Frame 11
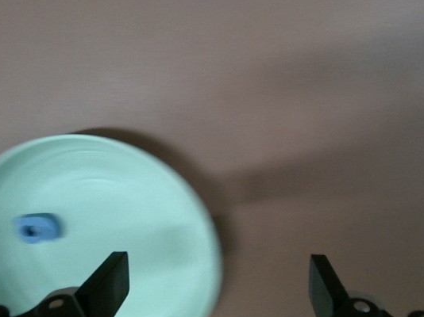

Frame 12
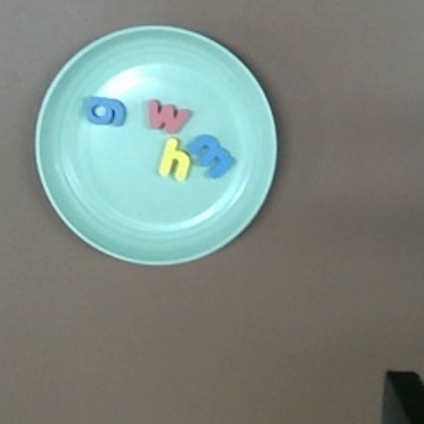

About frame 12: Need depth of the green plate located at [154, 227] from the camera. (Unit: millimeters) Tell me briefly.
The range from the camera to the green plate located at [154, 227] is 583 millimeters.
